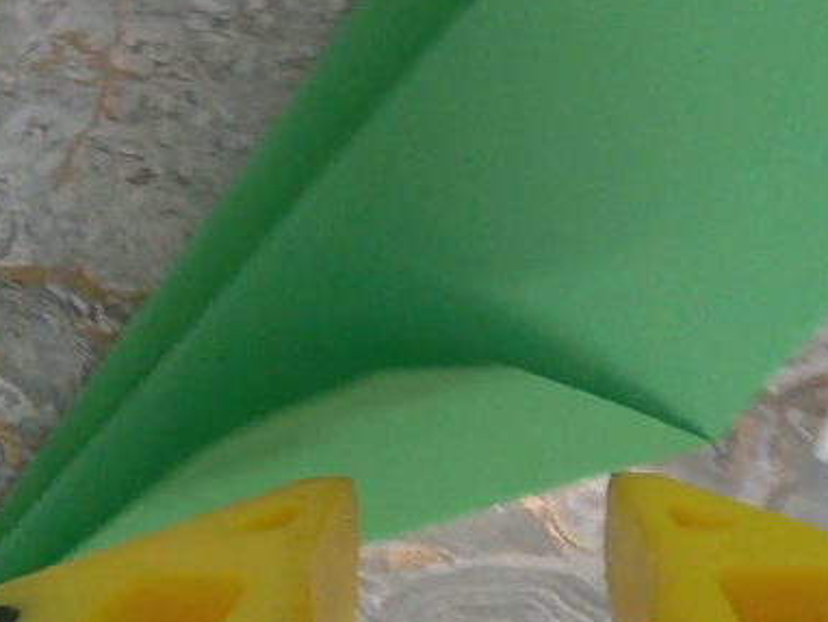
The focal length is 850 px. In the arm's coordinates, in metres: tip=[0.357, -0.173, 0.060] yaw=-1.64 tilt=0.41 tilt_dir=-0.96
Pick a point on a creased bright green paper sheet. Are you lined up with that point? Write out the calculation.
Creased bright green paper sheet: pixel (640, 102)
Where the gripper would land: (402, 398)
Gap right in the image ≈ 0.033 m
Gap up in the image ≈ 0.043 m
Image right, in the arm's axes = (cos(yaw), sin(yaw)) = (cos(-1.64), sin(-1.64)) = (-0.069, -0.998)
Image up, in the arm's axes = (-sin(yaw), cos(yaw)) = (0.998, -0.069)
Move = gap right × image right + gap up × image up = 0.033 × (-0.069, -0.998) + 0.043 × (0.998, -0.069) = (0.041, -0.036) m
Goal = tip + move = (0.357, -0.173) + (0.041, -0.036) = (0.398, -0.209) m
Distance to move = √(0.041² + (-0.036)²) = 0.055 m
Lined up (within 0.02 m)? 0.055 ≥ 0.02, so no
